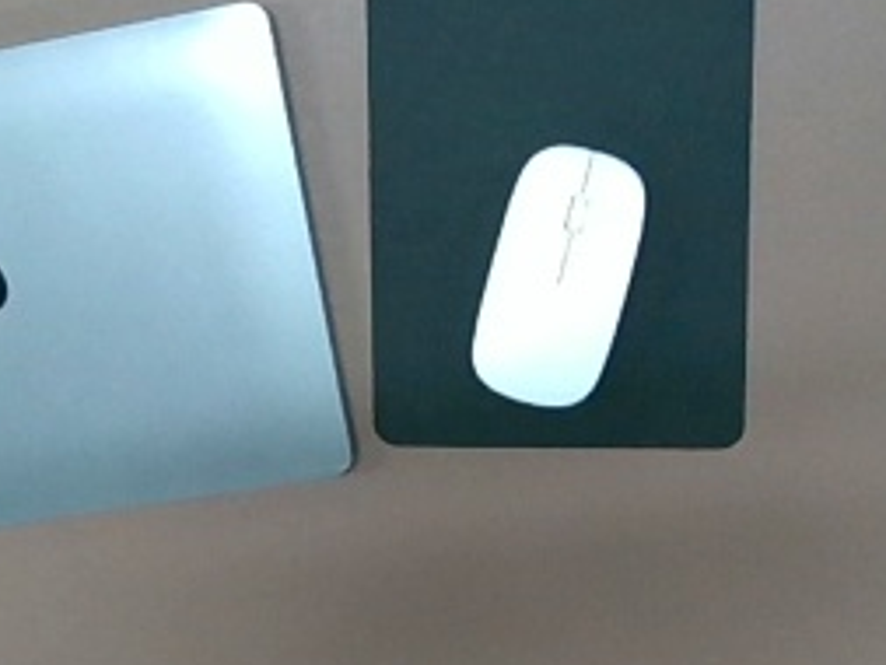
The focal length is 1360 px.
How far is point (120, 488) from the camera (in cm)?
61.3
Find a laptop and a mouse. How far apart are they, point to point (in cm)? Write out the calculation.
Laptop: at (8, 285), depth ≈ 60.1 cm
Mouse: at (558, 274), depth ≈ 58.7 cm
Difference across the image ≈ 24.2 cm
Depth difference = 60.1 − 58.7 = 1.4 cm
Total distance = √(difference across the image² + depth difference²) = √(24.2² + 1.4²) = 24.2 cm
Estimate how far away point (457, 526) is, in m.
0.61
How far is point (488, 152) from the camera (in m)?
0.58
